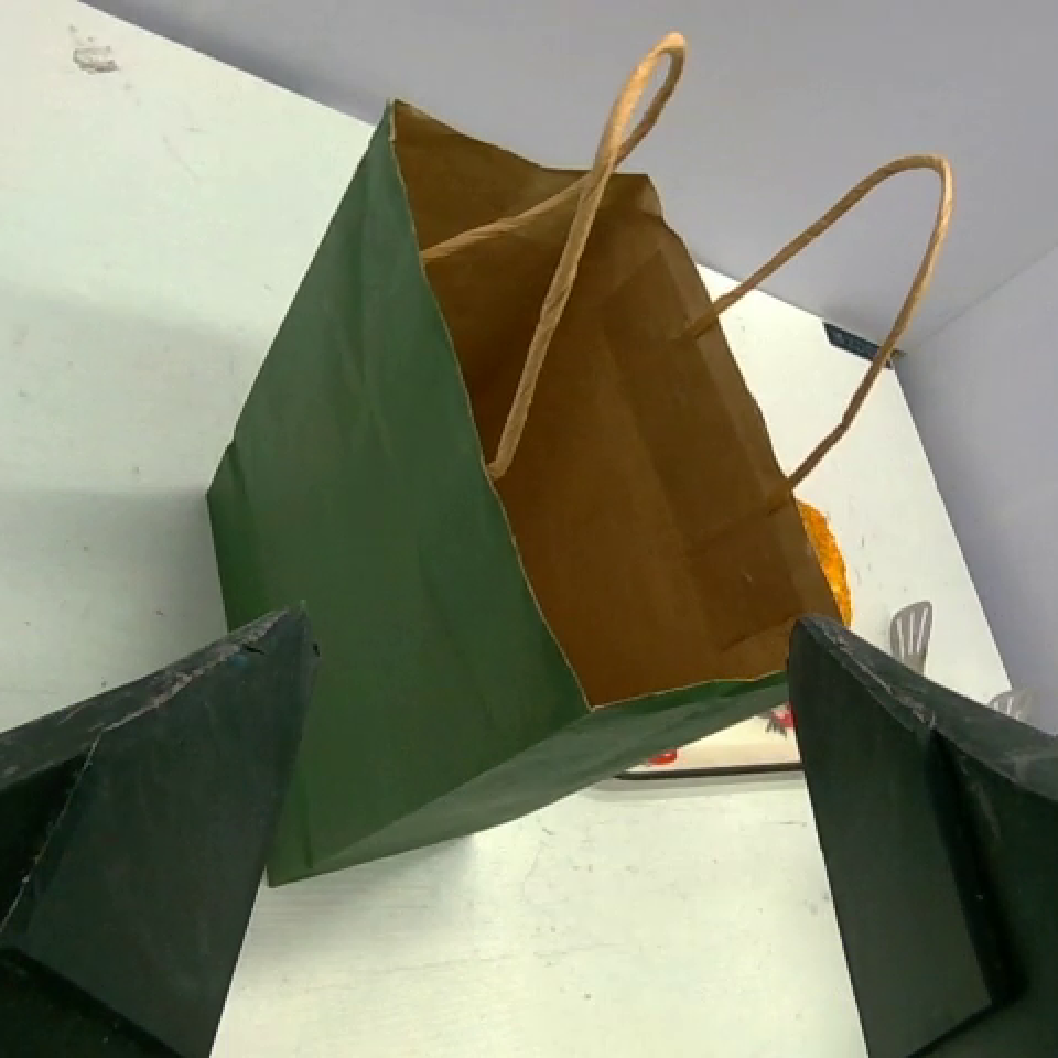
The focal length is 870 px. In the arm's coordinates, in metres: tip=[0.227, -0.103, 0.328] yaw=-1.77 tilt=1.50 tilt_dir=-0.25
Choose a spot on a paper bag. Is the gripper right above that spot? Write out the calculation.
Paper bag: at (397, 574)
Going straight down, the gripper lands at: (153, 923)
Error right in the picture ≈ 0.012 m
Error up in the picture ≈ 0.075 m
Picture right, in the arm's axes = (cos(yaw), sin(yaw)) = (cos(-1.77), sin(-1.77)) = (-0.198, -0.980)
Picture up, in the arm's axes = (-sin(yaw), cos(yaw)) = (0.980, -0.198)
Move = error right × picture right + error up × picture up = 0.012 × (-0.198, -0.980) + 0.075 × (0.980, -0.198) = (0.071, -0.027) m
New position = tip + move = (0.227, -0.103) + (0.071, -0.027) = (0.298, -0.130) m
Length of the move = √(0.071² + (-0.027)²) = 0.076 m
Lined up (within 0.02 m)? 0.076 ≥ 0.02, so no
